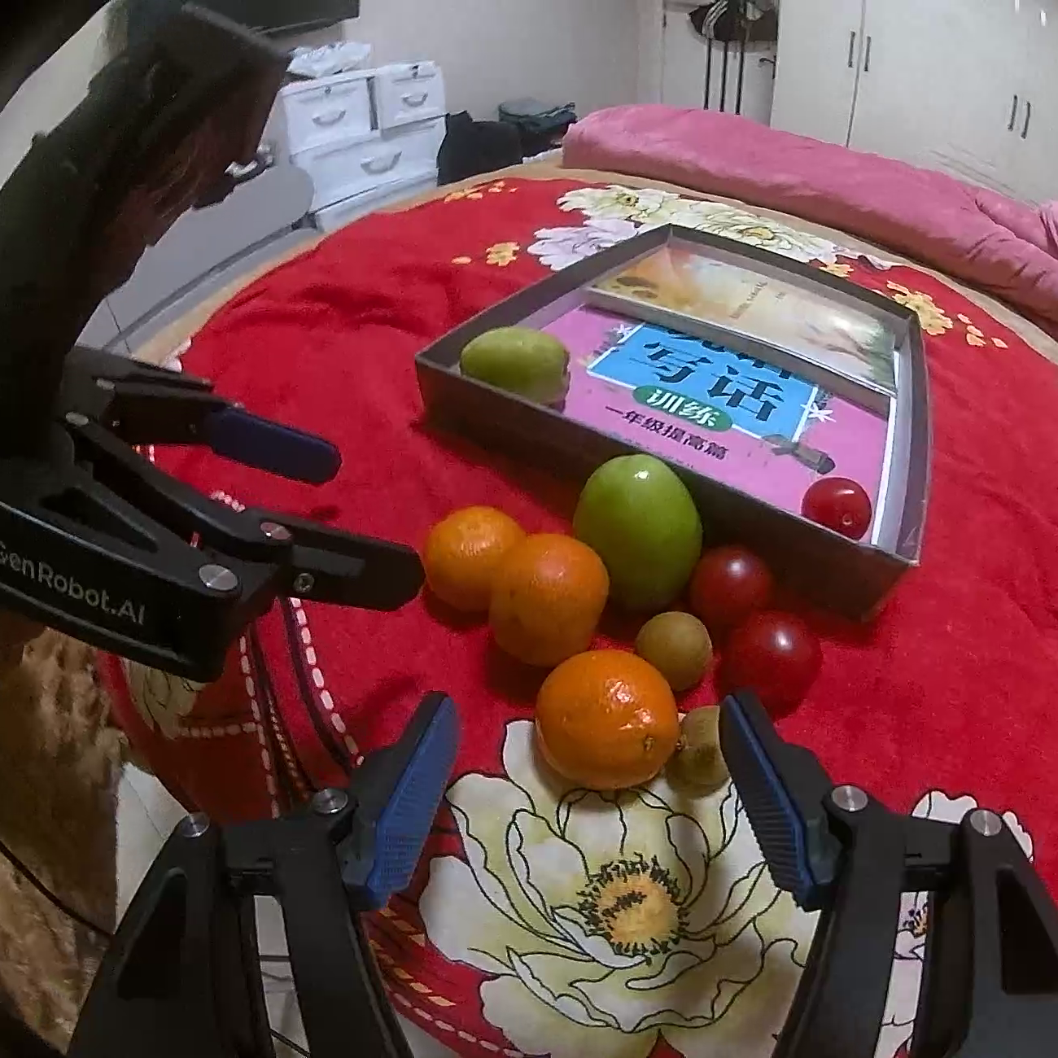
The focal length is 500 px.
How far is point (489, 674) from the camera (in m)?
0.160
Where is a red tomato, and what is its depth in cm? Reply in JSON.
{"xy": [771, 655], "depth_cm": 14.8}
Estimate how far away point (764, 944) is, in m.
0.105
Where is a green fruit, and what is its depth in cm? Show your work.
Position in the image: (636, 516)
Endpoints: (603, 465), (678, 593)
Size in the image = sqrt((678 - 603)^2 + (593 - 465)^2) = 148 px
Actual size: about 4.9 cm
Distance from the camera = focal length * actual size / size in the image = 500 * 4.9 / 148 = 16.6 cm
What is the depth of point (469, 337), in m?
0.232
